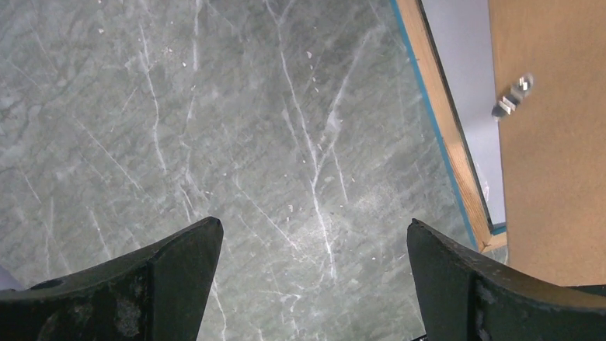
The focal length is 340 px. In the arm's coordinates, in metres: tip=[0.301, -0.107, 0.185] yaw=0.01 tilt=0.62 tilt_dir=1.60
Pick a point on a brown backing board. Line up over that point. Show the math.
Brown backing board: at (579, 40)
Where the gripper would land: (323, 153)
Gap right in the picture ≈ 0.109 m
Gap up in the picture ≈ 0.078 m
Picture right, in the arm's axes = (cos(yaw), sin(yaw)) = (cos(0.01), sin(0.01)) = (1.000, 0.010)
Picture up, in the arm's axes = (-sin(yaw), cos(yaw)) = (-0.010, 1.000)
Move = gap right × picture right + gap up × picture up = 0.109 × (1.000, 0.010) + 0.078 × (-0.010, 1.000) = (0.108, 0.079) m
Goal = tip + move = (0.301, -0.107) + (0.108, 0.079) = (0.409, -0.028) m
Length of the move = √(0.108² + 0.079²) = 0.134 m
Lined up before moving (within 0.02 m)? 0.134 ≥ 0.02, so no
